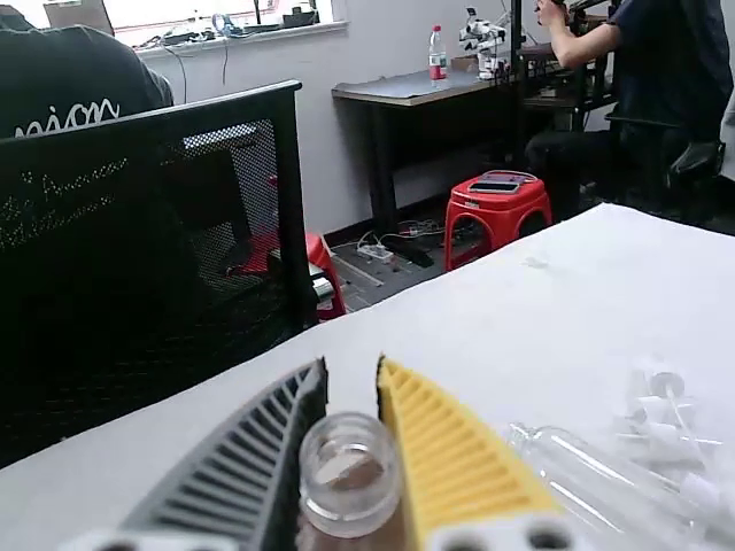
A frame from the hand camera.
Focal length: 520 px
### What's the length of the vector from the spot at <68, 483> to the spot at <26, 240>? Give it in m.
I'd say 0.293 m.

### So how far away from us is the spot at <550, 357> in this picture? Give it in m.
The camera is 0.450 m from the spot at <550, 357>.

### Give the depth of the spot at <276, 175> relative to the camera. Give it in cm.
Estimated at 69.2 cm.

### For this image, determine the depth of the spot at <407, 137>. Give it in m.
Its depth is about 2.064 m.

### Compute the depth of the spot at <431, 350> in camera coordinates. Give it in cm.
It's about 47.3 cm away.

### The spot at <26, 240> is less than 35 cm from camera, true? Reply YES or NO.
NO

